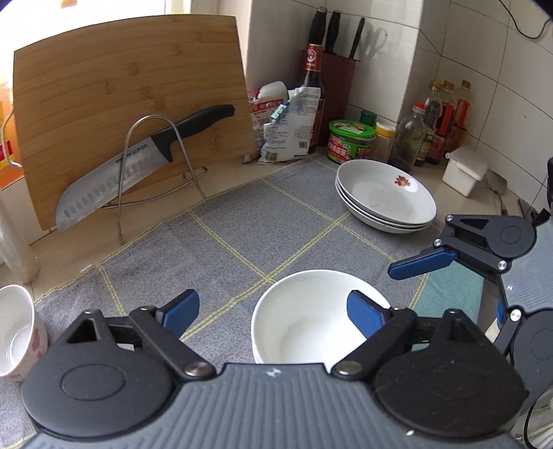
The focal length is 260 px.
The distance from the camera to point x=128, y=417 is 1.4 inches.
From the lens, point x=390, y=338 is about 3.0 inches away.
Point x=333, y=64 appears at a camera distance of 18.3 inches.
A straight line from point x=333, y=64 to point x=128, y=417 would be 23.9 inches long.
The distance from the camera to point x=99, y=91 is 9.2 inches.
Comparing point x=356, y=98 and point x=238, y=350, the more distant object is point x=356, y=98.
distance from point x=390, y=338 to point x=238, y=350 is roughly 7.2 inches
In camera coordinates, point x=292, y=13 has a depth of 16.6 inches.
